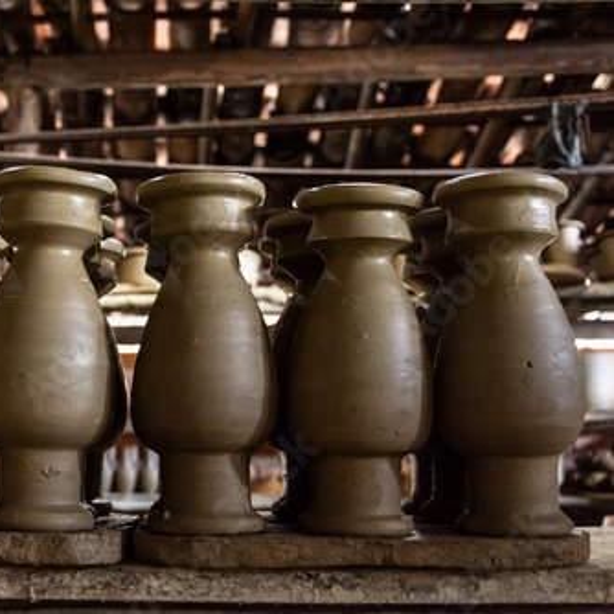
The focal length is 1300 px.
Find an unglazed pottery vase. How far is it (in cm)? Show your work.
Position in the image: (43, 352)
Edges: (35, 528), (50, 168)
Span in pixels = √((50 − 35)² + (528 − 168)²) = 360 px
Actual span ≈ 29.7 cm
Distance = focal length × actual span / span in pixels = 1300 × 29.7 / 360 = 107.2 cm
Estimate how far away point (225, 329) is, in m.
1.070
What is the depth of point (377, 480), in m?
1.065
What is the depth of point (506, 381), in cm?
105.7
